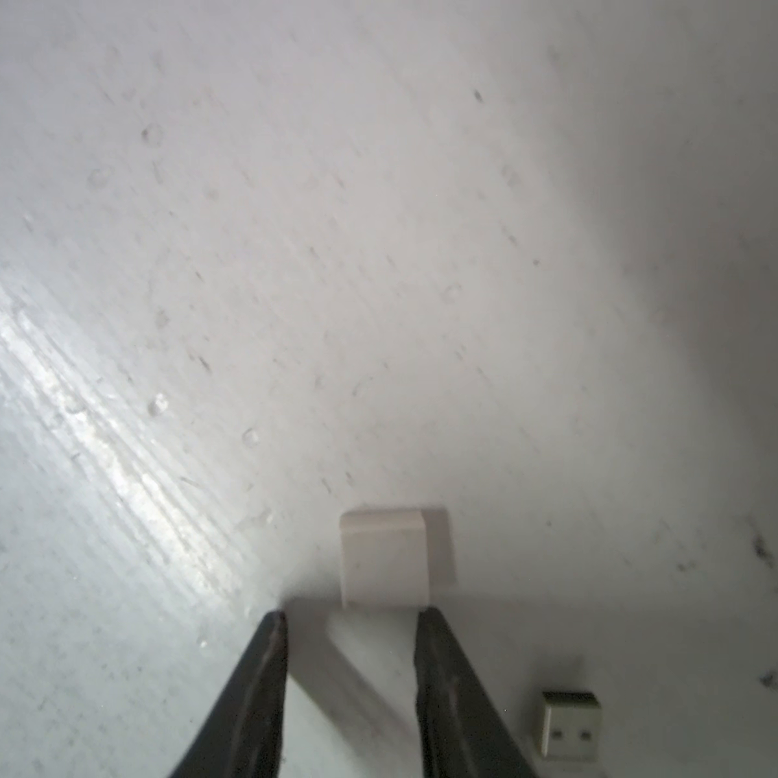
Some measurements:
How should I move — left/right, up/down — so the gripper aims at the white cap at pixel column 383, row 559? A rough figure will do. Slide 6mm to the right and 17mm up.
Looking through the wrist camera, do I go up or down to face the white usb drive at pixel column 569, row 724 head-on? Camera frame says down.
Am I to the right of the white usb drive at pixel column 569, row 724, meaning I should slide left? Answer yes or no. no
Please tell me the depth of the white usb drive at pixel column 569, row 724 as seen from the camera. A rough figure will do. 94mm.
